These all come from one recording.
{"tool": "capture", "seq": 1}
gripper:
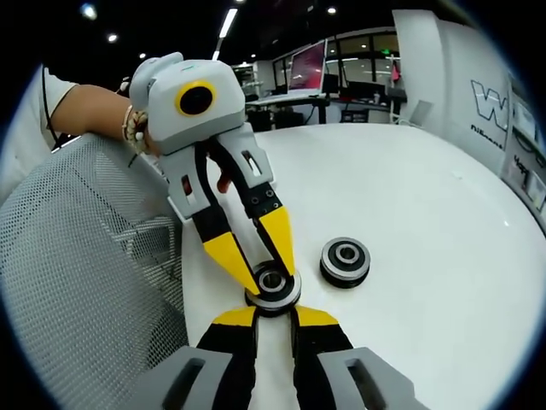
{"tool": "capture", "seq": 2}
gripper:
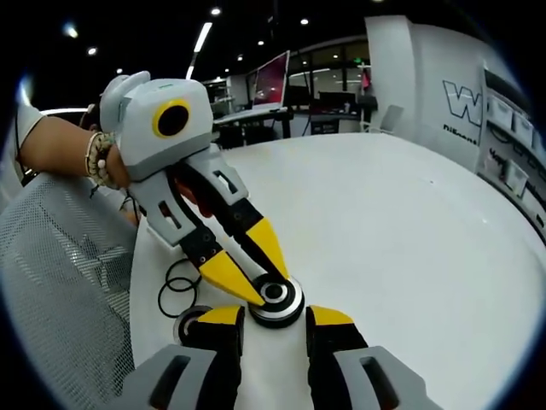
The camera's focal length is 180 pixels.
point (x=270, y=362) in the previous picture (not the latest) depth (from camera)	9.4 centimeters
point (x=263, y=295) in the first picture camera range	11.7 centimeters
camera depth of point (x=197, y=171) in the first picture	12.1 centimeters
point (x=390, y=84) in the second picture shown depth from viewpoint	136.8 centimeters
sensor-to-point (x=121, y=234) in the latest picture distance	20.8 centimeters
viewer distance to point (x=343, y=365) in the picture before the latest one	4.5 centimeters
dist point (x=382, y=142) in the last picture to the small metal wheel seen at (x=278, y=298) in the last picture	78.0 centimeters
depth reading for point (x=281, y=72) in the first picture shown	403.1 centimeters
